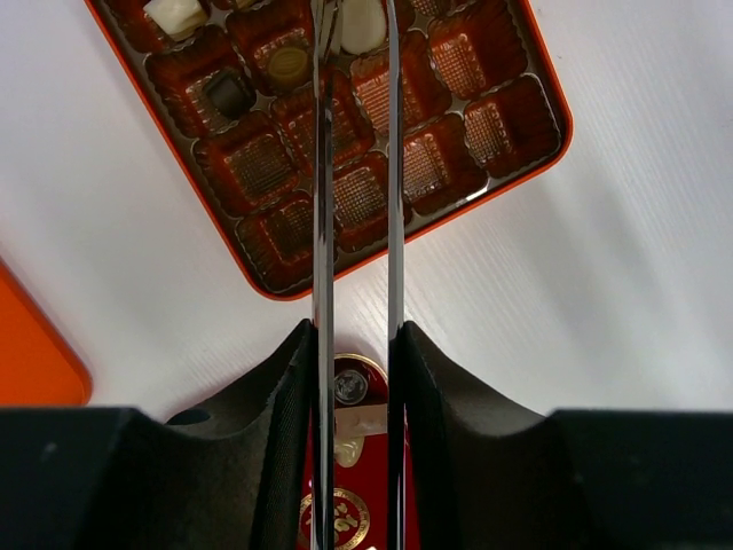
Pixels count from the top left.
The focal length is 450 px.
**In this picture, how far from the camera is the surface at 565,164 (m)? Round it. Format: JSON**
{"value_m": 0.28}

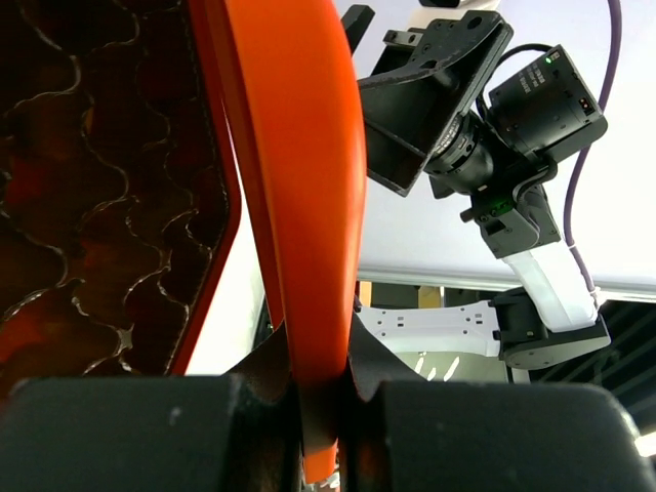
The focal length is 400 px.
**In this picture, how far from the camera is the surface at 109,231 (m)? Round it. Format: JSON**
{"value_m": 0.17}

